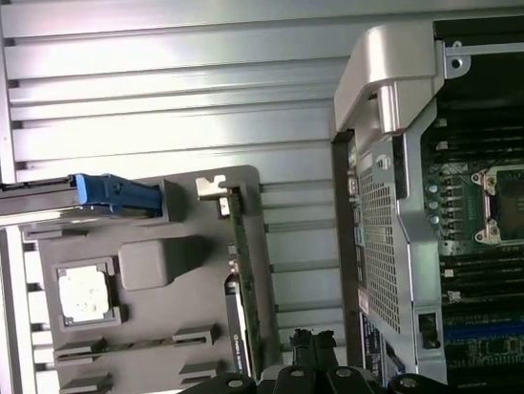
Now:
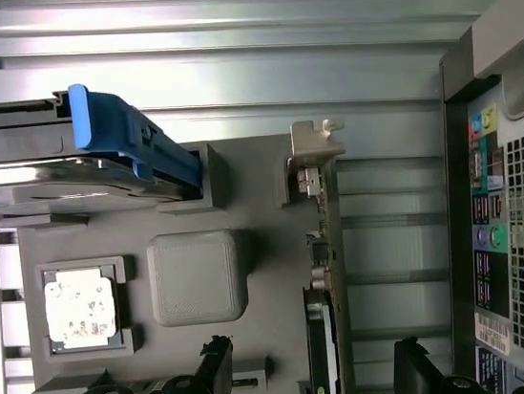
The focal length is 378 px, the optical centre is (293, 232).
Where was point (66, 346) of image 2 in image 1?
[74, 320]
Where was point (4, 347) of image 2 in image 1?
[31, 324]
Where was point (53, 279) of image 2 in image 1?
[64, 274]
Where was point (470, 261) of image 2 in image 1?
[354, 252]
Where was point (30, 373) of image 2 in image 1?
[49, 341]
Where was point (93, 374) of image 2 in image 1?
[94, 339]
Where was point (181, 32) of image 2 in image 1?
[149, 97]
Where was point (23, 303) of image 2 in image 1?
[43, 292]
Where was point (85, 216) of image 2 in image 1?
[85, 230]
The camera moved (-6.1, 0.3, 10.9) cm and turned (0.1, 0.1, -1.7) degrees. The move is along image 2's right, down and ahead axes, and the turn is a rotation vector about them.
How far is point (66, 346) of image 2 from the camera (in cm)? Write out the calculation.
Same point in image 1: (74, 320)
Lens distortion: small
Without the rotation = (74, 320) rotated by (-0.1, -0.1, 1.7) degrees = (71, 314)
Disparity in y = 314 - 346 = -32 px
Pixels from centre = 314 - 232 = 82 px
Depth = (focal length * move down - pixels from centre * move ahead) / disparity = (378 * 0.3 - 82 * 10.9) / (-32) = (113.4 - 893.8) / (-32) = -780.4 / (-32) = 24.4 cm
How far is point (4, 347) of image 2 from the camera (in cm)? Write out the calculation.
Same point in image 1: (31, 324)
Lens distortion: small
Without the rotation = (31, 324) rotated by (-0.1, -0.1, 1.7) degrees = (27, 317)
Disparity in y = 317 - 347 = -30 px
Pixels from centre = 317 - 232 = 85 px
Depth = (focal length * move down - pixels from centre * move ahead) / disparity = (378 * 0.3 - 85 * 10.9) / (-30) = (113.4 - 926.5) / (-30) = -813.1 / (-30) = 27.1 cm
